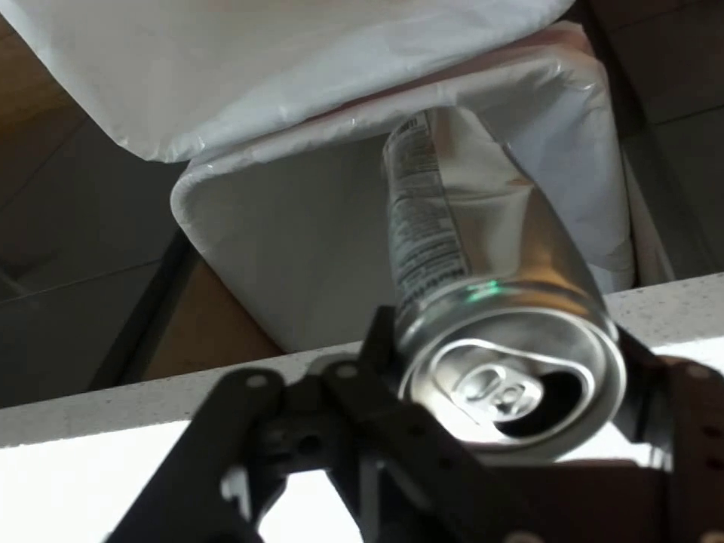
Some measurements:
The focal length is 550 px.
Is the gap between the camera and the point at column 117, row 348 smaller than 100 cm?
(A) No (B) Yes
(B) Yes
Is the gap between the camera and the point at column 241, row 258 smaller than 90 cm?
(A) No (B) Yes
(B) Yes
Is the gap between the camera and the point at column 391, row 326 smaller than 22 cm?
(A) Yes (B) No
(A) Yes
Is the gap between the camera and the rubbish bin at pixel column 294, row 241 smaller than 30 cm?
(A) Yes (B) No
(B) No
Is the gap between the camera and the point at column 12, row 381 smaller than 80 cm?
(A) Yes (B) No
(A) Yes
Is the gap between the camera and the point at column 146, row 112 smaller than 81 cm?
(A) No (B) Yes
(B) Yes
